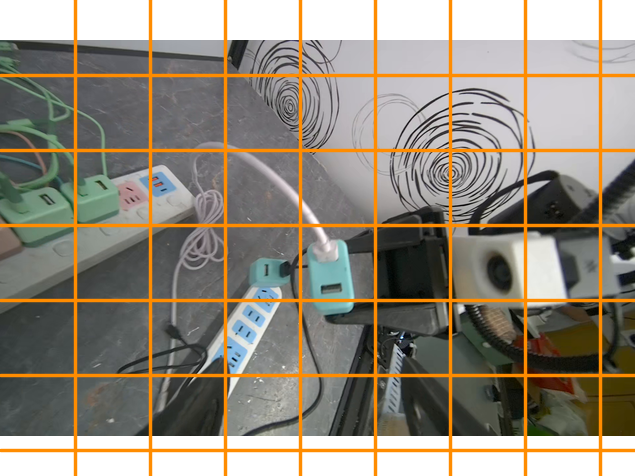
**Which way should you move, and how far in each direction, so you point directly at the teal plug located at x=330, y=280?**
0.010 m to the right and 0.009 m up

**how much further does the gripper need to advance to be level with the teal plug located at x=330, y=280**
About 0.046 m

